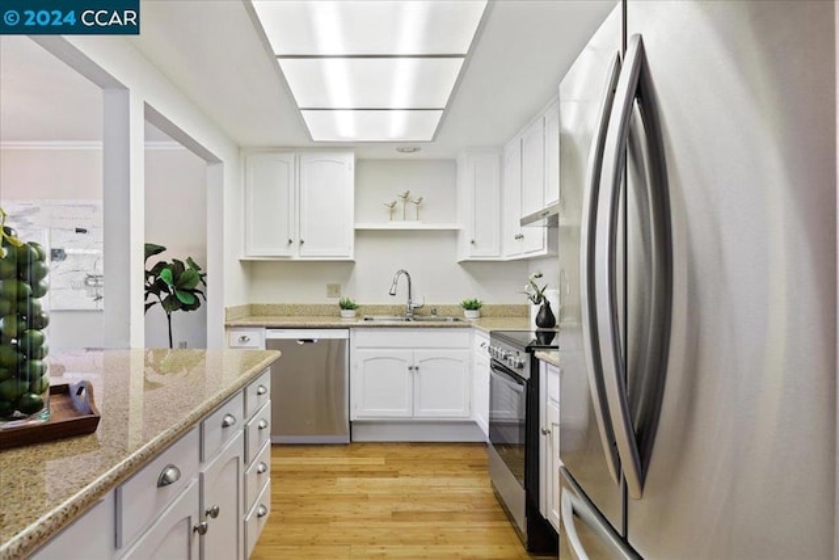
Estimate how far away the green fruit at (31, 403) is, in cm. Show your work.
Edges: (17, 404), (44, 404)
True size ≈ 5.1 cm
Size in pixels = 44 - 17 = 27 px
Focal length ≈ 480 px
Distance = focal length · true size / size in pixels = 480 · 5.1 / 27 = 90.7 cm
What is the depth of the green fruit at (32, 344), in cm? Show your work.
Edges: (32, 329), (32, 358)
True size ≈ 5.3 cm
Size in pixels = 358 - 329 = 29 px
Distance = focal length · true size / size in pixels = 480 · 5.3 / 29 = 87.7 cm
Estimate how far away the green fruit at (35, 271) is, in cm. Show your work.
Edges: (18, 276), (48, 268)
True size ≈ 5.8 cm
Size in pixels = √((48 - 18)² + (276 - 268)²) = 31 px
Distance = focal length · true size / size in pixels = 480 · 5.8 / 31 = 89.8 cm
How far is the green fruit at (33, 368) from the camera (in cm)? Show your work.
Edges: (20, 369), (46, 369)
True size ≈ 4.9 cm
Size in pixels = 46 - 20 = 26 px
Distance = focal length · true size / size in pixels = 480 · 4.9 / 26 = 90.5 cm
